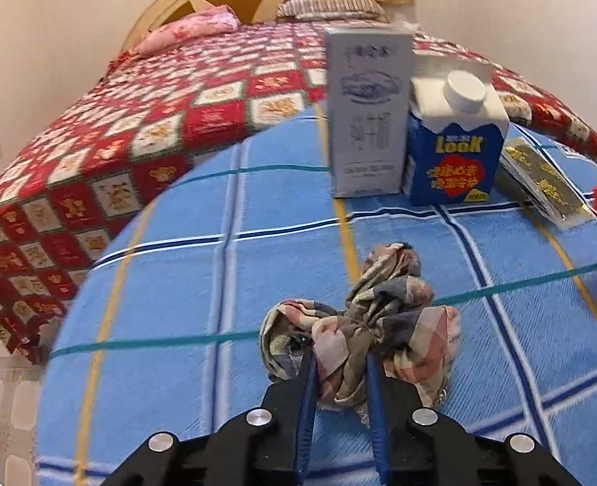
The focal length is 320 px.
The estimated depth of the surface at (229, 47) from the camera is 105.6 centimeters.
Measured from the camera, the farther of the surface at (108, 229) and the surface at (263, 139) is the surface at (108, 229).
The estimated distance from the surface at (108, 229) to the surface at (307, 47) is 70.2 centimeters.
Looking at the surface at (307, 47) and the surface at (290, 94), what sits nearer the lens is the surface at (290, 94).
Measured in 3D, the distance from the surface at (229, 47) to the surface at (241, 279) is 118.6 centimeters.
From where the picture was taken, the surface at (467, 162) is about 20.8 centimeters away.
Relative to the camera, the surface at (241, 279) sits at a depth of 19.3 centimeters.
